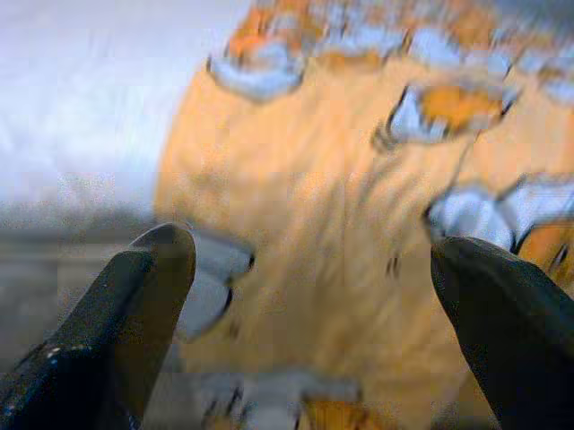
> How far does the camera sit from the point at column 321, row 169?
15.4 in.
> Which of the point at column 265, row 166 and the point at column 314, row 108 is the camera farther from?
The point at column 314, row 108.
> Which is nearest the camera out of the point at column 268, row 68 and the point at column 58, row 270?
The point at column 58, row 270.
